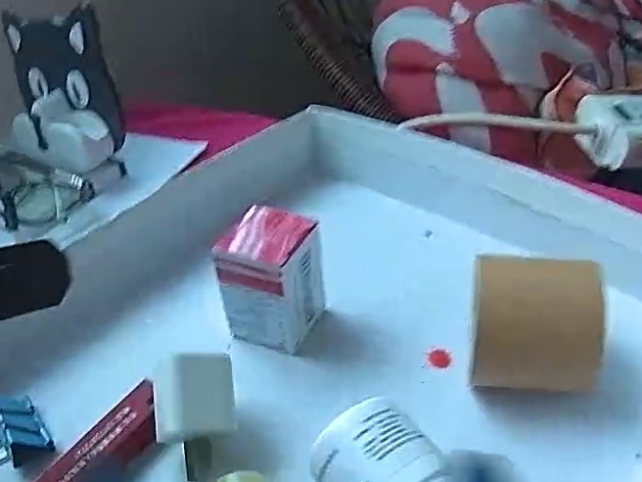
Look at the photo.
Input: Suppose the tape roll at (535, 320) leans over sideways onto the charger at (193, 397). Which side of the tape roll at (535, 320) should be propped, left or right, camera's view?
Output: left
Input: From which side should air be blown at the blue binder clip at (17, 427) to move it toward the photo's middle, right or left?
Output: left
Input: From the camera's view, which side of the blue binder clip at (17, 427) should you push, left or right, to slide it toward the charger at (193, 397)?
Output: left
